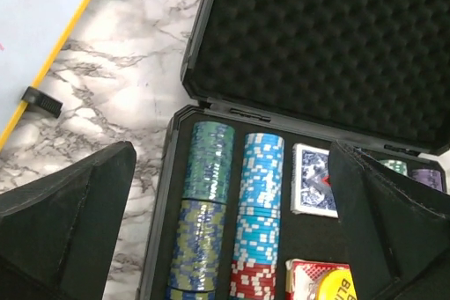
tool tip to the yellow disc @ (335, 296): 21.8 cm
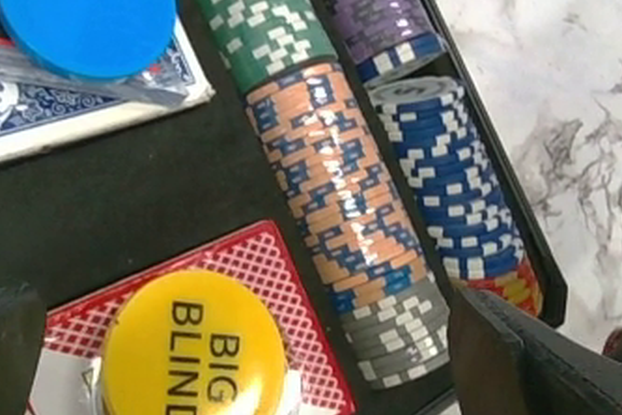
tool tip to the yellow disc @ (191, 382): 4.5 cm
